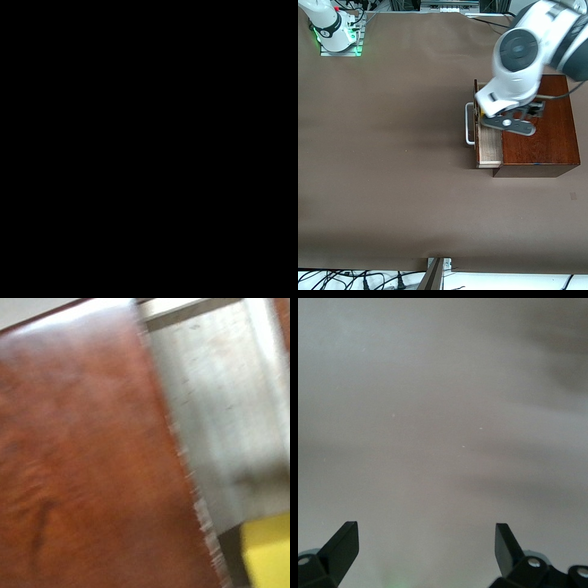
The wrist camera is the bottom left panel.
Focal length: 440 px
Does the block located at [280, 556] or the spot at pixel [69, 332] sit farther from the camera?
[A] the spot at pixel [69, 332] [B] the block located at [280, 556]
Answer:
B
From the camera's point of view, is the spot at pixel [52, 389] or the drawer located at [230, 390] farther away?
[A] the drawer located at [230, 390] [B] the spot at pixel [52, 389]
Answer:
A
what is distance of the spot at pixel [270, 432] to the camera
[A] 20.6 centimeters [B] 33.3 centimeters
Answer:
B
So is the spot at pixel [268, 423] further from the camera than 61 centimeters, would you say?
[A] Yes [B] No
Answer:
B
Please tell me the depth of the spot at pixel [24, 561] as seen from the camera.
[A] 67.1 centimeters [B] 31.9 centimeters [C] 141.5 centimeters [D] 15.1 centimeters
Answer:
B
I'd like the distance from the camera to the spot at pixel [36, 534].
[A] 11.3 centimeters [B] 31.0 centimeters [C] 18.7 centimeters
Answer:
B
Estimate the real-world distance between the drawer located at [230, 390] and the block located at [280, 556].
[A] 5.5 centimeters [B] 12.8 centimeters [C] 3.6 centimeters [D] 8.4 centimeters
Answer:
B
